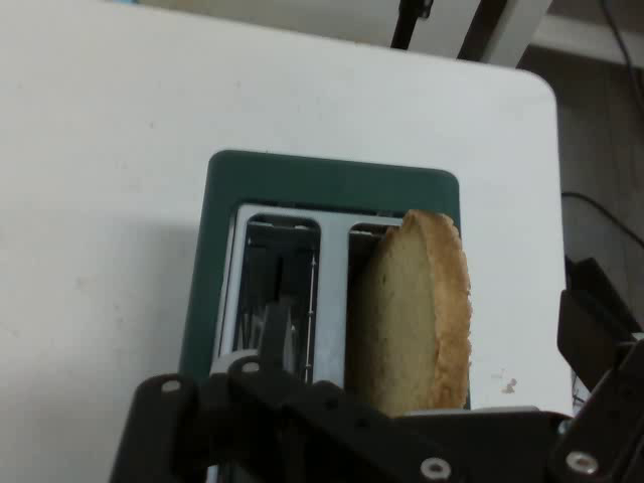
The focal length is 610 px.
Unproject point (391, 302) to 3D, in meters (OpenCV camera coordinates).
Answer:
(0.031, 0.028, 0.276)

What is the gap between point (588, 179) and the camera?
1.264 metres

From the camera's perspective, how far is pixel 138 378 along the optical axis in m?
0.411

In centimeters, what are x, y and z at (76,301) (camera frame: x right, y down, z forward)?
(-17.2, 4.3, 42.9)

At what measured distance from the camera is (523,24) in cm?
108.9

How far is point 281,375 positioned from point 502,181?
0.425 meters

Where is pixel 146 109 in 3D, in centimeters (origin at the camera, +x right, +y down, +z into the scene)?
(-14.6, -10.9, 50.7)

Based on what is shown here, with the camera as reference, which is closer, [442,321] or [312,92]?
[442,321]

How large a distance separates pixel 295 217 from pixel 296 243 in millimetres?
26

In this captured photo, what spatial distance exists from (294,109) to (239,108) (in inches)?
1.82

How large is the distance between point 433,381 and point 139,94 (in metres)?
0.394

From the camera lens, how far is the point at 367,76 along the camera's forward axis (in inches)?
21.71

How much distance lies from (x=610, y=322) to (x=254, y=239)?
0.191 metres

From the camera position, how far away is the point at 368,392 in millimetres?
288

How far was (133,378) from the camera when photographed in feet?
1.346

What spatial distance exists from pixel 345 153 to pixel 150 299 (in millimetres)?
198

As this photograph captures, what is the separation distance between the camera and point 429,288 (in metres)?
0.232

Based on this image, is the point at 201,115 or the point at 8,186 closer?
the point at 8,186

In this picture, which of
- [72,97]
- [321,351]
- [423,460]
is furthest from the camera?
[72,97]

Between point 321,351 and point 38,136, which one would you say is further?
point 38,136

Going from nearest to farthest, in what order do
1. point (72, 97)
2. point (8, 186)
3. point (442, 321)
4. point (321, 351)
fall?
point (442, 321)
point (321, 351)
point (8, 186)
point (72, 97)

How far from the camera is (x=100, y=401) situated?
402 millimetres

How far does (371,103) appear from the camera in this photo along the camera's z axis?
1.766 feet
